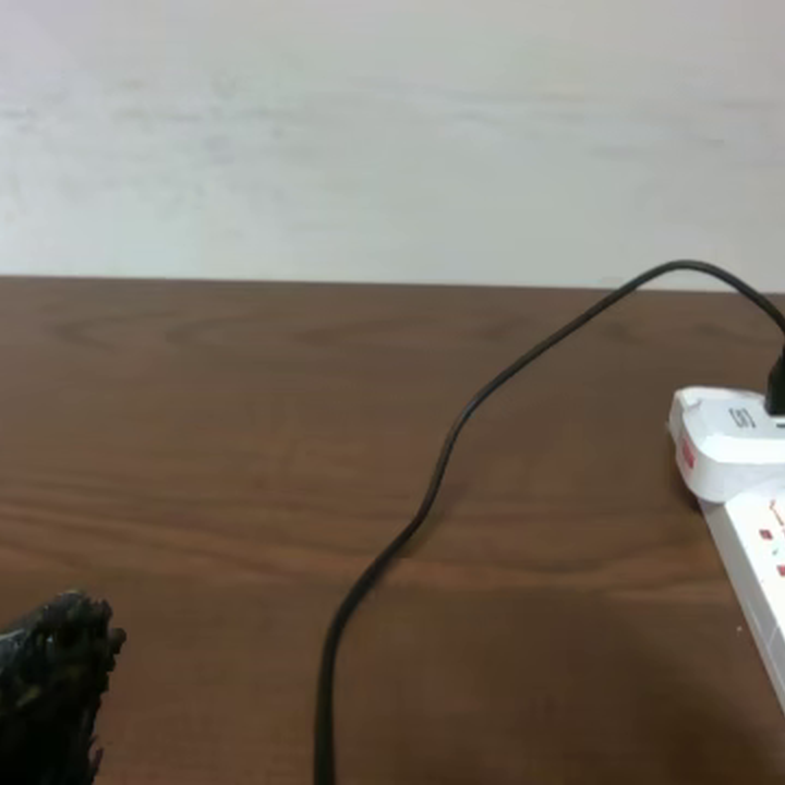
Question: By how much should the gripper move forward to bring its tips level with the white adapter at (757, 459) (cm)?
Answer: The white adapter at (757, 459) is 21.1 centimetres ahead.

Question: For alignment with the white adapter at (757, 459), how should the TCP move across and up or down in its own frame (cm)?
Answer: Move 14.6 centimetres right and 9.3 centimetres down.

